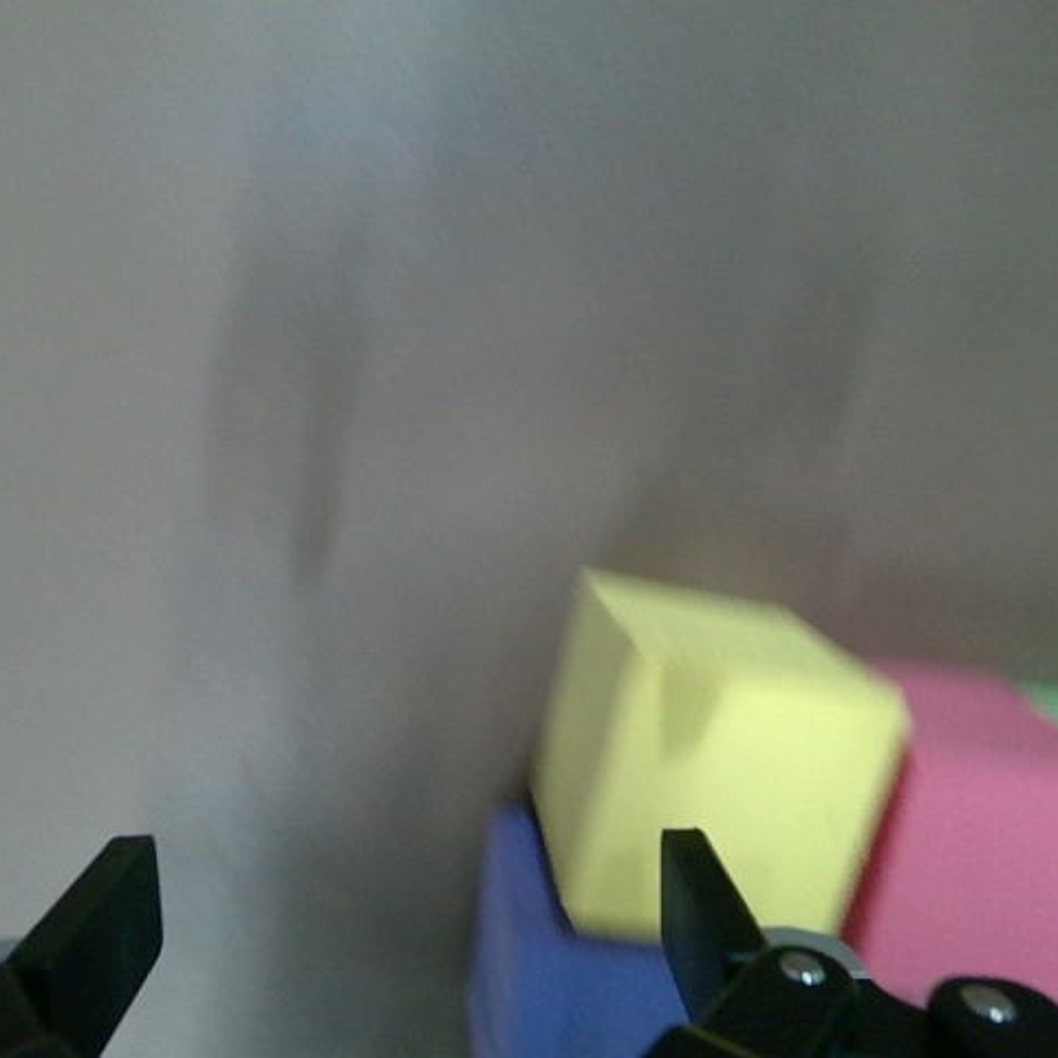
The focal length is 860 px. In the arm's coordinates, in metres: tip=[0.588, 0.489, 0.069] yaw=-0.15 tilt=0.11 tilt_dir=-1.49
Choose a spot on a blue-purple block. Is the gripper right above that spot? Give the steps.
Blue-purple block: at (521, 970)
Going straight down, the gripper lands at: (421, 695)
Offset right in the picture ≈ 0.021 m
Offset up in the picture ≈ -0.031 m
Picture right, in the arm's axes = (cos(yaw), sin(yaw)) = (cos(-0.15), sin(-0.15)) = (0.989, -0.149)
Picture up, in the arm's axes = (-sin(yaw), cos(yaw)) = (0.149, 0.989)
Move = offset right × picture right + offset up × picture up = 0.021 × (0.989, -0.149) + (-0.031) × (0.149, 0.989) = (0.016, -0.034) m
New position = tip + move = (0.588, 0.489) + (0.016, -0.034) = (0.604, 0.455) m
Length of the move = √(0.016² + (-0.034)²) = 0.038 m
Lined up (within 0.02 m)? 0.038 ≥ 0.02, so no
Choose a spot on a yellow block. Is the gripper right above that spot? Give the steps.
Yellow block: at (713, 757)
Going straight down, the gripper lands at: (421, 695)
Offset right in the picture ≈ 0.060 m
Offset up in the picture ≈ 0.012 m (as if seen from straight overhead; perspective puts the point's pixel below the landing spot)
Picture right, in the arm's axes = (cos(yaw), sin(yaw)) = (cos(-0.15), sin(-0.15)) = (0.989, -0.149)
Picture up, in the arm's axes = (-sin(yaw), cos(yaw)) = (0.149, 0.989)
Move = offset right × picture right + offset up × picture up = 0.060 × (0.989, -0.149) + 0.012 × (0.149, 0.989) = (0.061, 0.003) m
New position = tip + move = (0.588, 0.489) + (0.061, 0.003) = (0.649, 0.492) m
Length of the move = √(0.061² + 0.003²) = 0.061 m
Lined up (within 0.02 m)? 0.061 ≥ 0.02, so no
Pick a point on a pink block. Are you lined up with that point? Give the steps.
Pink block: at (1006, 827)
Going straight down, the gripper lands at: (421, 695)
Offset right in the picture ≈ 0.127 m
Offset up in the picture ≈ -0.009 m
Picture right, in the arm's axes = (cos(yaw), sin(yaw)) = (cos(-0.15), sin(-0.15)) = (0.989, -0.149)
Picture up, in the arm's axes = (-sin(yaw), cos(yaw)) = (0.149, 0.989)
Move = offset right × picture right + offset up × picture up = 0.127 × (0.989, -0.149) + (-0.009) × (0.149, 0.989) = (0.124, -0.028) m
New position = tip + move = (0.588, 0.489) + (0.124, -0.028) = (0.712, 0.461) m
Length of the move = √(0.124² + (-0.028)²) = 0.127 m
Lined up (within 0.02 m)? 0.127 ≥ 0.02, so no
